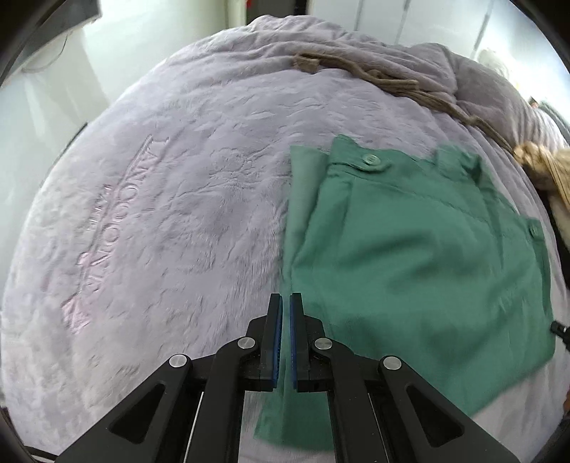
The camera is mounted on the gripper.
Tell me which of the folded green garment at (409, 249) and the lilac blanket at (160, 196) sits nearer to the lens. The folded green garment is nearer the lens.
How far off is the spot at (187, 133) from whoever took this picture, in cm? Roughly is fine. It's 24 cm away.
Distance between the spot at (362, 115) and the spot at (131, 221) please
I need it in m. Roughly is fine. Approximately 0.34 m.
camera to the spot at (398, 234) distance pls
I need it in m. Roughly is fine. About 0.15 m.
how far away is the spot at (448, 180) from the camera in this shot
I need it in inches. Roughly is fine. The spot at (448, 180) sits about 9 in away.
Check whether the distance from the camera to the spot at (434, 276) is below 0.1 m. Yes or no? No.
